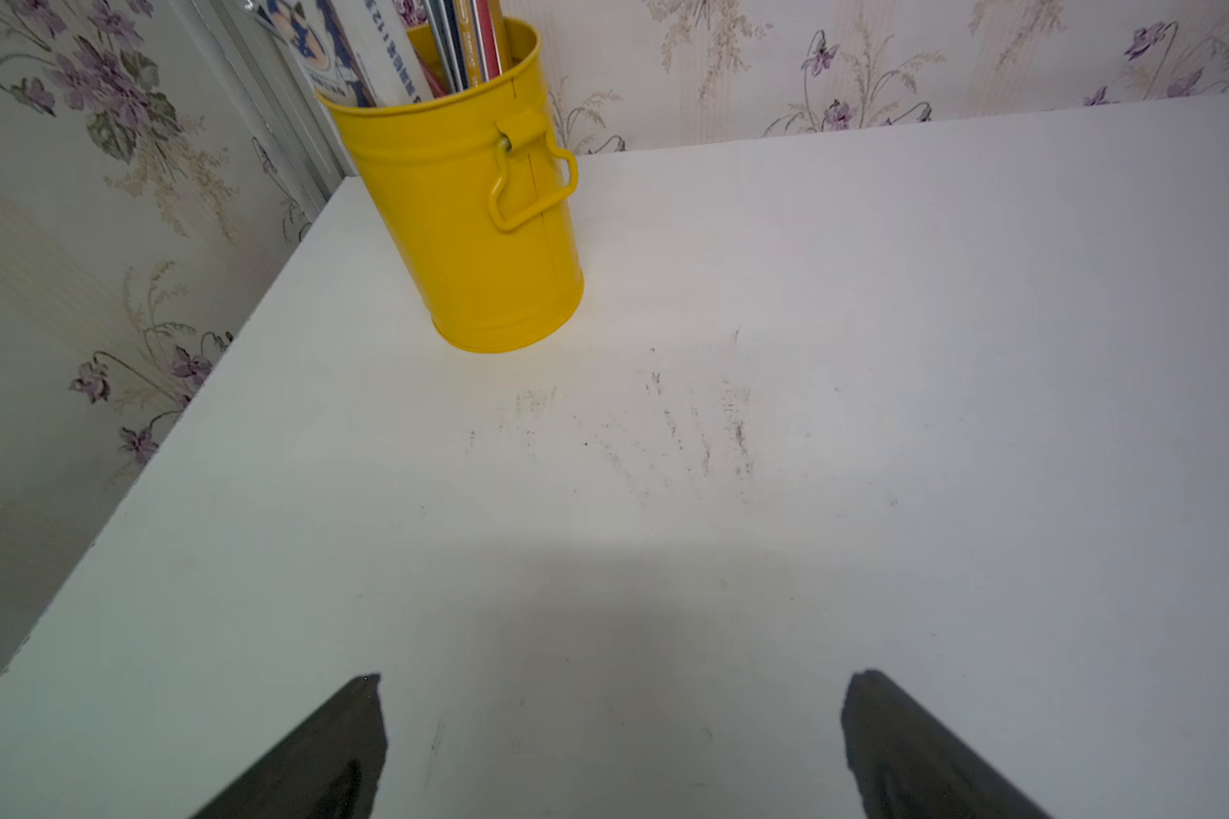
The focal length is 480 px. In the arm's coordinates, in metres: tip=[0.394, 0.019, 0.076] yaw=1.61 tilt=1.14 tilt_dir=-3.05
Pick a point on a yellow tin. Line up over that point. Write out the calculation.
Yellow tin: at (474, 223)
Going straight down, the gripper lands at: (647, 741)
Offset right in the picture ≈ -0.063 m
Offset up in the picture ≈ 0.175 m
Picture right, in the arm's axes = (cos(yaw), sin(yaw)) = (cos(1.61), sin(1.61)) = (-0.039, 0.999)
Picture up, in the arm's axes = (-sin(yaw), cos(yaw)) = (-0.999, -0.039)
Move = offset right · picture right + offset up · picture up = -0.063 · (-0.039, 0.999) + 0.175 · (-0.999, -0.039) = (-0.172, -0.070) m
Goal = tip + move = (0.394, 0.019) + (-0.172, -0.070) = (0.222, -0.051) m
Distance to move = √((-0.172)² + (-0.070)²) = 0.186 m
Lined up to begin with (within 0.02 m)? 0.186 ≥ 0.02, so no
